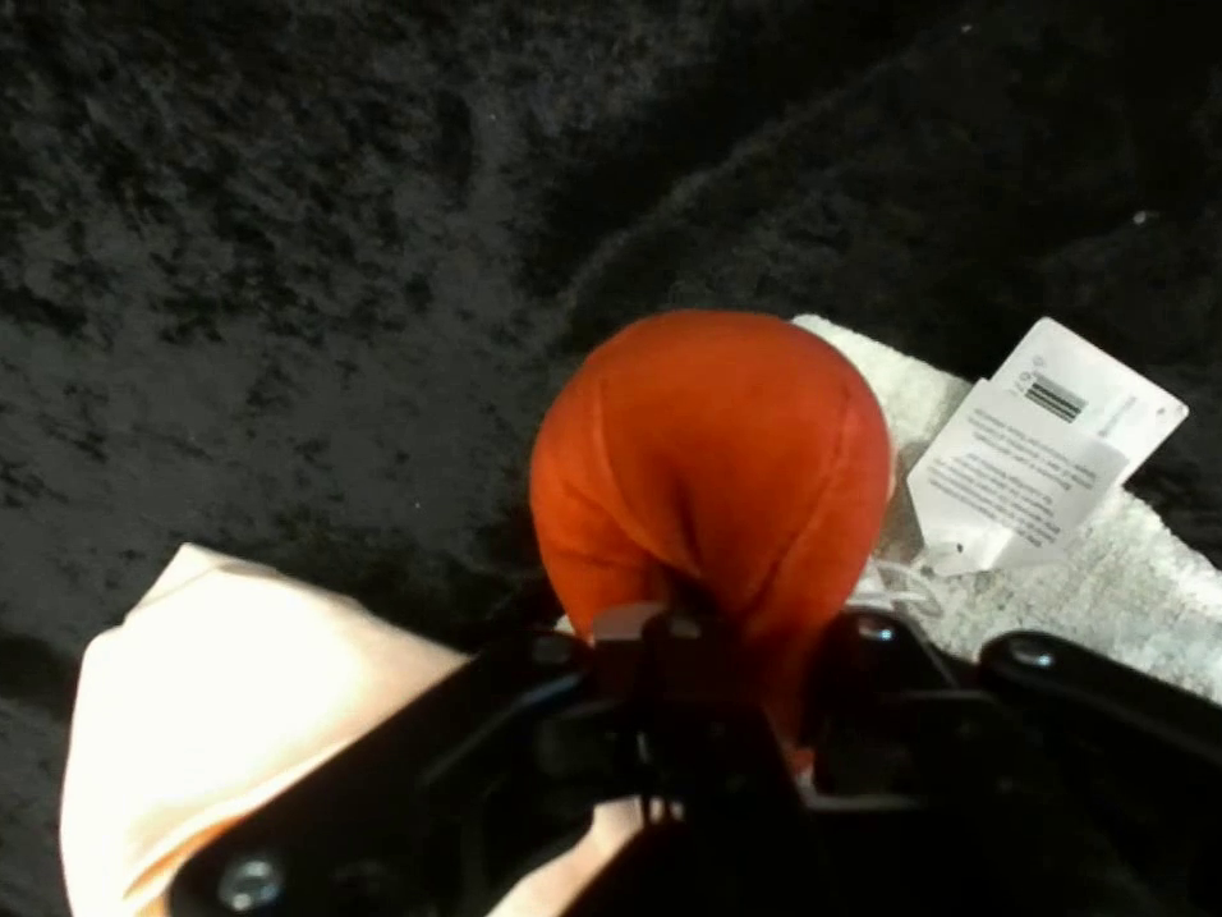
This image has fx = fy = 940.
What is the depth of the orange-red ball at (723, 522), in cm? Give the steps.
Real size ≈ 5.6 cm
Edge pixels: (532, 461), (863, 568)
Size in the image = √((863 − 532)² + (568 − 461)²) = 348 px
Depth = focal length × real size / size in the image = 940 × 5.6 / 348 = 15.1 cm
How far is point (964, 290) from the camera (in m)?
0.192
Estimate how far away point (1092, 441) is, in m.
0.192
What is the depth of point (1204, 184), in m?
0.178
